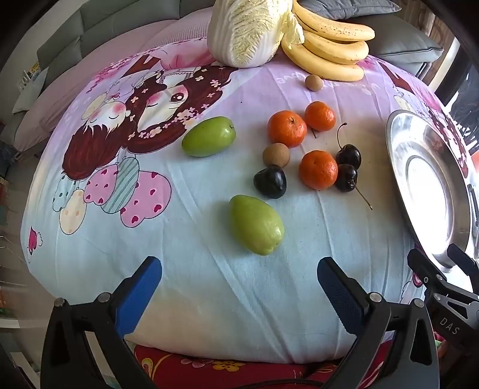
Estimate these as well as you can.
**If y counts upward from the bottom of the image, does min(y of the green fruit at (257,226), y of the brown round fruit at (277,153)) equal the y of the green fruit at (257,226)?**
yes

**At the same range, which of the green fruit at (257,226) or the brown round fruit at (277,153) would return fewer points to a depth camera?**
the brown round fruit

